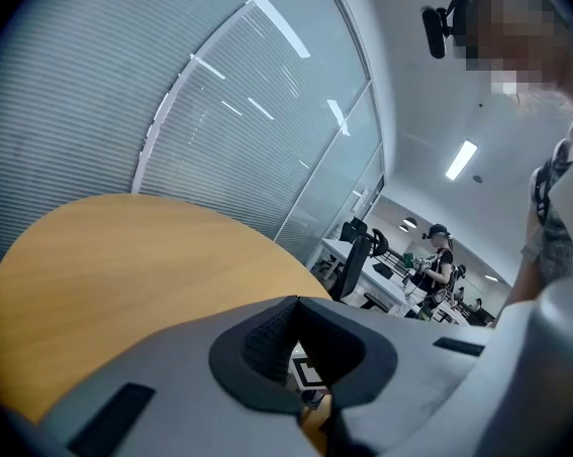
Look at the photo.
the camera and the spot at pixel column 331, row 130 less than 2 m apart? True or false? True.
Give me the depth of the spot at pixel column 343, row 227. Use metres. The depth is 2.54 m.
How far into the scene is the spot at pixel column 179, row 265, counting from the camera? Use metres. About 0.37 m from the camera.
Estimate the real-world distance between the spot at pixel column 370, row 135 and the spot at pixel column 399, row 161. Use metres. Best guess: 2.51 m.
